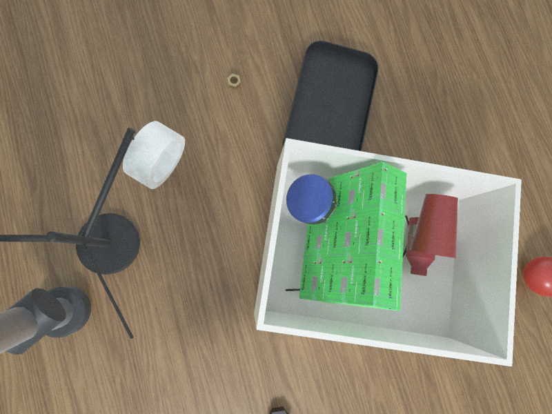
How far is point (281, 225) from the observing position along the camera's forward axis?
2.430 ft

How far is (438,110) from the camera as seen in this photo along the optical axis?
809 mm

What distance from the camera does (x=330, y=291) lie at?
59.9 centimetres

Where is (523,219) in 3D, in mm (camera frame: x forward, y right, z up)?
(788, 529, -26)

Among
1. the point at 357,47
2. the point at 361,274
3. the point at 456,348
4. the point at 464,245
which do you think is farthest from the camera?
the point at 357,47

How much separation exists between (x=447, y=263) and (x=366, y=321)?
8.13 inches

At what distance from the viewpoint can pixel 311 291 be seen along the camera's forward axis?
0.638 metres

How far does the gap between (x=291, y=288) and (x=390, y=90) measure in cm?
47.7

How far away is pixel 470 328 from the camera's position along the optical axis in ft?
2.199

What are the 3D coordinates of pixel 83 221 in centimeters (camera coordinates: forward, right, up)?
(71.4, -37.4, -2.7)

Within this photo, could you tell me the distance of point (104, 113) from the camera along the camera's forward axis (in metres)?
0.748

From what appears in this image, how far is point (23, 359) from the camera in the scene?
0.670 meters

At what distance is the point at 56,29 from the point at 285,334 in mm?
779

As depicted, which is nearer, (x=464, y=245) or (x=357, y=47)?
(x=464, y=245)

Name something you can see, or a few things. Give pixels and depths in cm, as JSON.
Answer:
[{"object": "cup", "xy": [437, 226], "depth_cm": 63.2}, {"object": "nut", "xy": [234, 85], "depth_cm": 76.4}, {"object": "box", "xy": [359, 241], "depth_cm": 57.3}]

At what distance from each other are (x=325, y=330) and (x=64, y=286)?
477 mm

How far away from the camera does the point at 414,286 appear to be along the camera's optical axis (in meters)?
0.745

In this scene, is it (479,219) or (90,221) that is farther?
(479,219)
